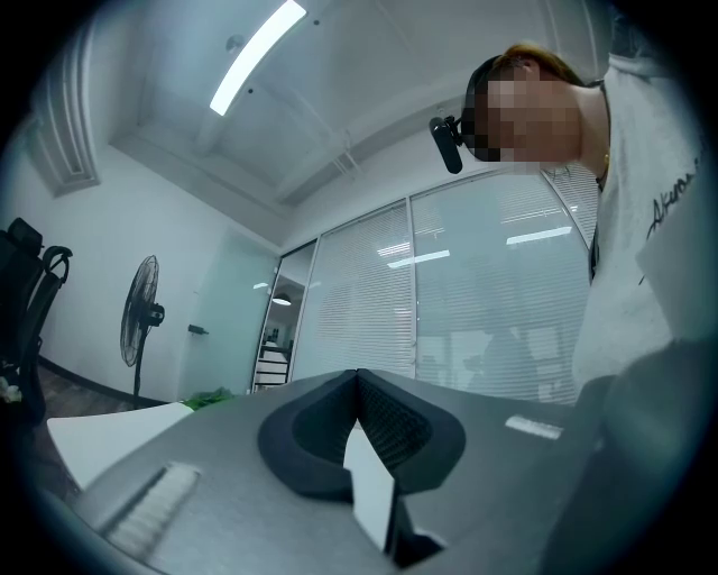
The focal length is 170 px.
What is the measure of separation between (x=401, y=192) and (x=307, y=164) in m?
1.517

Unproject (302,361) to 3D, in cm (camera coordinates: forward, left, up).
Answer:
(139.2, 51.7, -67.7)

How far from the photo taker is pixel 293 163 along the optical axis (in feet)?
7.025

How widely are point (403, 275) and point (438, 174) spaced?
1003 mm

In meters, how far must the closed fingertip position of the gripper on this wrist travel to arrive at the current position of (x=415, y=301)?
0.969

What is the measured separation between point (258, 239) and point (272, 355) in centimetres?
168.8

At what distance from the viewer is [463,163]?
1.144 meters

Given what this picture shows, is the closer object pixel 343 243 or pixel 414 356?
pixel 414 356

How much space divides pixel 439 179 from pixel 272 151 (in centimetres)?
230.4

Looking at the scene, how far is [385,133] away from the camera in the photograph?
172.4 centimetres

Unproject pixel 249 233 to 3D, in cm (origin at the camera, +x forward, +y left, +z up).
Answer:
(212.8, 159.3, 75.3)

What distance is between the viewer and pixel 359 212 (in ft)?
5.377

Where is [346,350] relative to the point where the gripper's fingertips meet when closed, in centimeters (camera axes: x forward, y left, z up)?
(106.9, 11.1, -42.4)

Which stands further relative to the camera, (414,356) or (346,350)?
(346,350)

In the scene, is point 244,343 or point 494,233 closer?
point 494,233

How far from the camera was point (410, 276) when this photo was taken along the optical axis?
1.107 meters

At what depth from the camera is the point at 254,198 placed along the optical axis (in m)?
2.275

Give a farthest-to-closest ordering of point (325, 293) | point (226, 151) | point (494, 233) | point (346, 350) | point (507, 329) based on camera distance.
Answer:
point (226, 151) → point (325, 293) → point (346, 350) → point (494, 233) → point (507, 329)

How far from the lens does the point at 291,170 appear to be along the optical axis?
7.399 ft

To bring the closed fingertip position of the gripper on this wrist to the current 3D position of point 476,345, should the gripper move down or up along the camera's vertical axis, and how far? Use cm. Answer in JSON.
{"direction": "down", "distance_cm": 25.7}

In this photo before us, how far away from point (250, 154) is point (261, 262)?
1686 millimetres

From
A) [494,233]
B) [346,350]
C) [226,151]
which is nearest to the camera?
[494,233]

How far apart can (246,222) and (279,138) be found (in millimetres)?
1290

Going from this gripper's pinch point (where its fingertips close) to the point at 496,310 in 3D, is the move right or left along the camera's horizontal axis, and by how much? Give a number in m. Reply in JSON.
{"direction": "right", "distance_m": 0.707}

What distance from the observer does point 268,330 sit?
7.022 ft

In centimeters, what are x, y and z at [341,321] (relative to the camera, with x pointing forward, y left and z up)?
(130.9, 14.7, -28.8)

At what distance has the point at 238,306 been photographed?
1.876 metres
